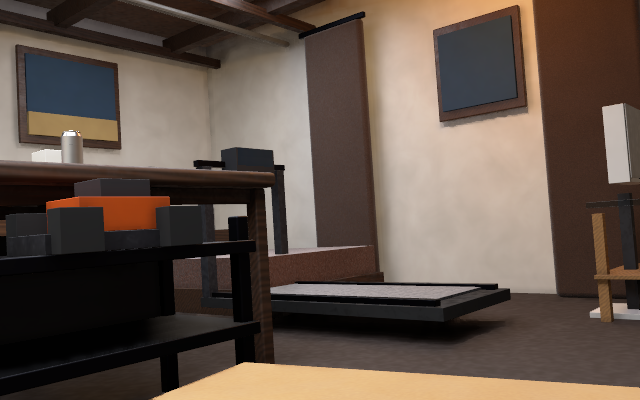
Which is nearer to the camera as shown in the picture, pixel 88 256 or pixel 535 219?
pixel 88 256

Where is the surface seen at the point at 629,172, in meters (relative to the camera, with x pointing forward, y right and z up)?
(2.949, 1.562, 0.139)

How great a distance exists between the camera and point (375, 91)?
16.828 feet

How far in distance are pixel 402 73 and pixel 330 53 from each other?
2.246ft

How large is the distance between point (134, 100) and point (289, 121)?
158.3 cm

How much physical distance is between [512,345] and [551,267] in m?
1.791

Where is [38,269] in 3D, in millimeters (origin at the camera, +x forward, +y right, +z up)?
(1358, -654, -162)

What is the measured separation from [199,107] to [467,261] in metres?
3.501

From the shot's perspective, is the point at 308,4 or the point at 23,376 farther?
the point at 308,4

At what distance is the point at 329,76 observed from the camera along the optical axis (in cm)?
518.2

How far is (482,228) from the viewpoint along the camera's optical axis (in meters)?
4.487

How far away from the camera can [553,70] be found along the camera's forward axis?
12.869 ft

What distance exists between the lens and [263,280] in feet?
7.580

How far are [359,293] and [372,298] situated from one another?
0.365 metres

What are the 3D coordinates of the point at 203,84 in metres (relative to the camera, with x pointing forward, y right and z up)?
(6.576, -1.311, 1.300)

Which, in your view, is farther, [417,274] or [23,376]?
[417,274]

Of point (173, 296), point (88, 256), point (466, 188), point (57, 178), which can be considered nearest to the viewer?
point (88, 256)

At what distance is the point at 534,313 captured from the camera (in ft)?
11.011

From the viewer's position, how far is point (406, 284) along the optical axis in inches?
135.99

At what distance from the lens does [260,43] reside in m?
6.065

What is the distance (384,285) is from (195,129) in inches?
142.81

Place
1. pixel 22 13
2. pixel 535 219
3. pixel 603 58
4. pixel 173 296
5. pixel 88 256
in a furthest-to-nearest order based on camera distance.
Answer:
pixel 22 13 > pixel 535 219 > pixel 603 58 > pixel 173 296 > pixel 88 256

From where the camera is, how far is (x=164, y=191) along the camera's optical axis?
6.654 ft
